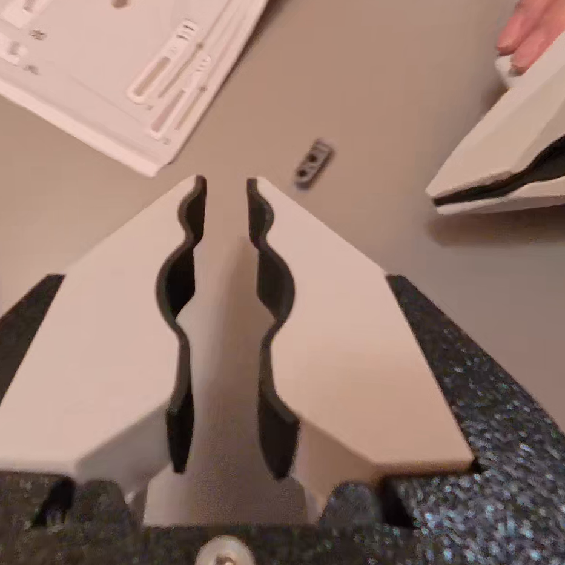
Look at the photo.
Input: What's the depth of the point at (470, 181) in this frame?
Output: 6.4 inches.
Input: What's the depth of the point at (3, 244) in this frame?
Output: 7.4 inches.
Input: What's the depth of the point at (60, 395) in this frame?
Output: 2.8 inches.
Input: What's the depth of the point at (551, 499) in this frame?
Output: 2.7 inches.
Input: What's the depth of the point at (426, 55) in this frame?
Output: 8.7 inches.
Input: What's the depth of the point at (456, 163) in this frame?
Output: 6.4 inches.
